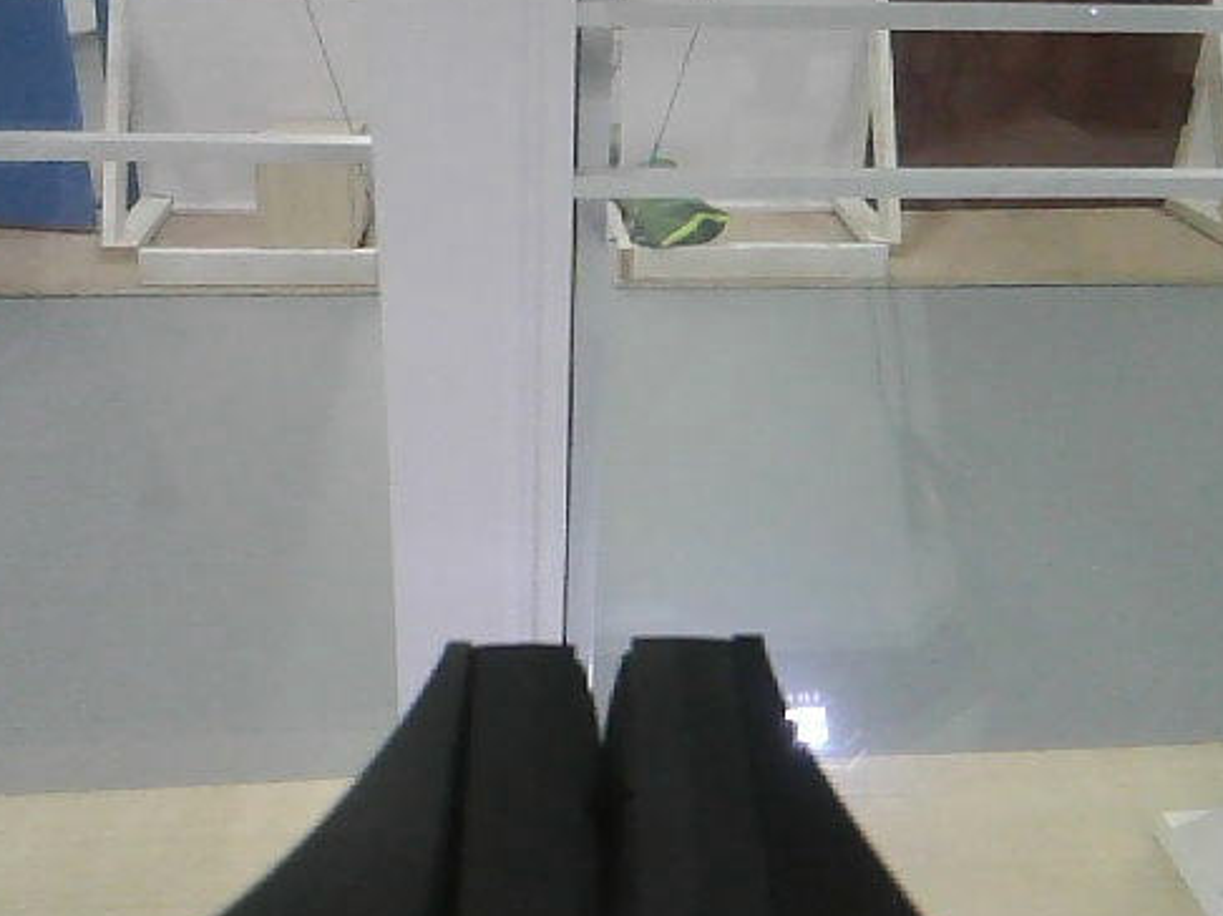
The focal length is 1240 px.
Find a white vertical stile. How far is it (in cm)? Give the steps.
Location: (471, 318)
Edge pixels: (381, 284), (569, 284)
Apparent size = 569 − 381 = 188 px
Actual size ≈ 7.7 cm
Depth = focal length × actual size ÷ apparent size = 1240 × 7.7 ÷ 188 = 50.8 cm
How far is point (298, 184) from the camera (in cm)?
49.8
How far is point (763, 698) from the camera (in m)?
0.100
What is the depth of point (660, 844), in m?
0.083
